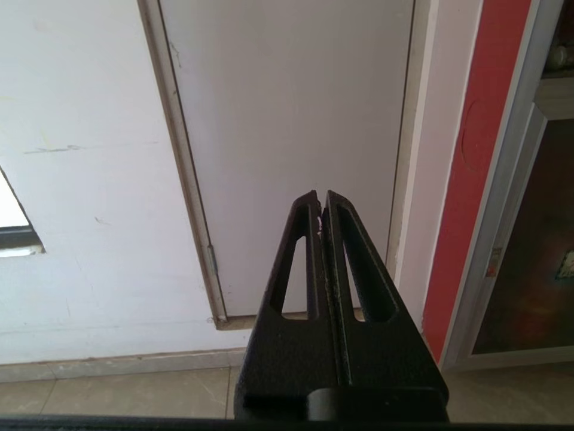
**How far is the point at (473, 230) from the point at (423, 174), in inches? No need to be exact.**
approx 7 inches

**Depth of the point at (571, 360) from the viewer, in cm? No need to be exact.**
110 centimeters from the camera.

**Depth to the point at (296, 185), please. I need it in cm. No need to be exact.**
It's about 99 centimeters away.

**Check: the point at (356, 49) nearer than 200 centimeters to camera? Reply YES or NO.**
YES.

